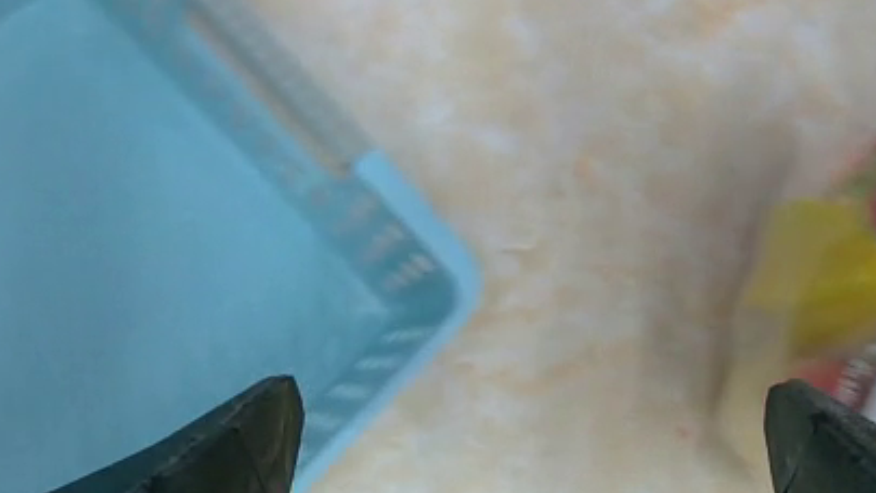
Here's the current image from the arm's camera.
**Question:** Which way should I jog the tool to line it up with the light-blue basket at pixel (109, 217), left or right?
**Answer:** Hmm, left.

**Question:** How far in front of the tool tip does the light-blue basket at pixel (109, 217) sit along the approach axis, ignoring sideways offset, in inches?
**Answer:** I'd say 6.0 in.

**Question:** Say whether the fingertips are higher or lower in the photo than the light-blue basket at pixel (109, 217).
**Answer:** In the photo, the fingertips appear lower than the light-blue basket at pixel (109, 217).

